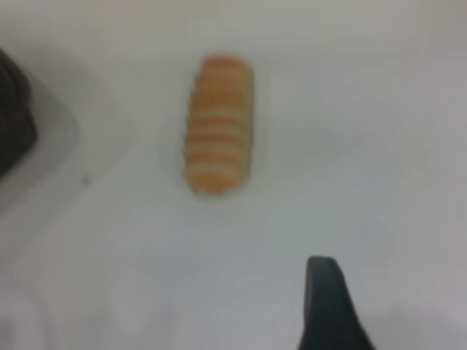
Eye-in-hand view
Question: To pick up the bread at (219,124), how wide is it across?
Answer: 6.4 cm

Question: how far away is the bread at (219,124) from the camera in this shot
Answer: 41.0 cm

